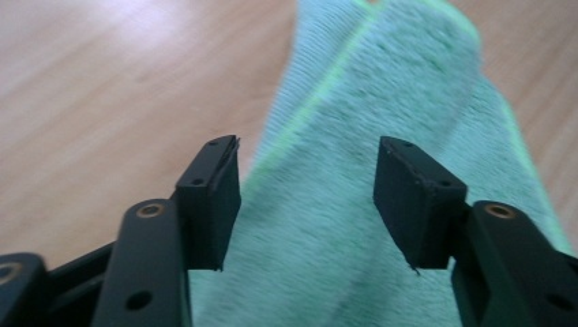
What's the distance to the surface at (145, 123) from the camera position, in millimeters? Roughly is fine. Digits only.
=> 151
What's the depth to the surface at (117, 12), in millimeters? Roughly is fine. Digits only.
=> 182
Work out how far the surface at (111, 51) is from the camera's viewpoint. Answer in millimeters. Roughly is fine. Digits only.
=> 170
